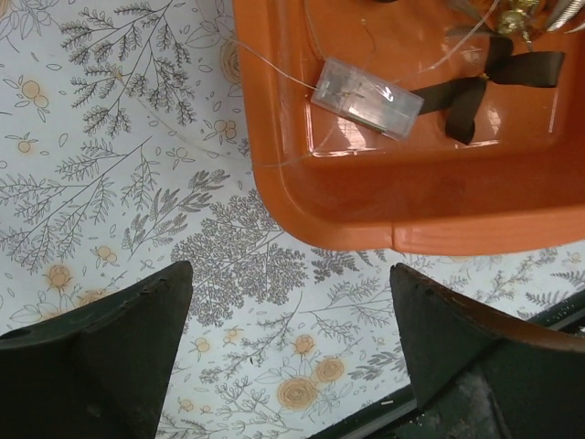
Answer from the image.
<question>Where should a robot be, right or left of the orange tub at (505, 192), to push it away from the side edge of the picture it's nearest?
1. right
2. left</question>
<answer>1.</answer>
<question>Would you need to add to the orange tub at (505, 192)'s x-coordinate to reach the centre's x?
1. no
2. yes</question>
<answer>1.</answer>
